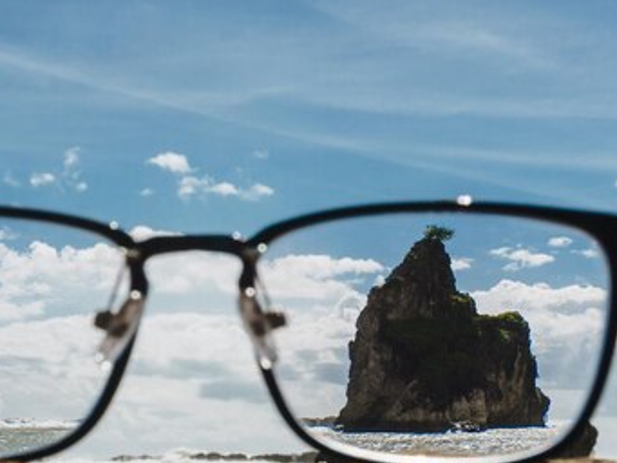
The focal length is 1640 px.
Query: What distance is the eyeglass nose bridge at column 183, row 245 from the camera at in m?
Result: About 0.253 metres
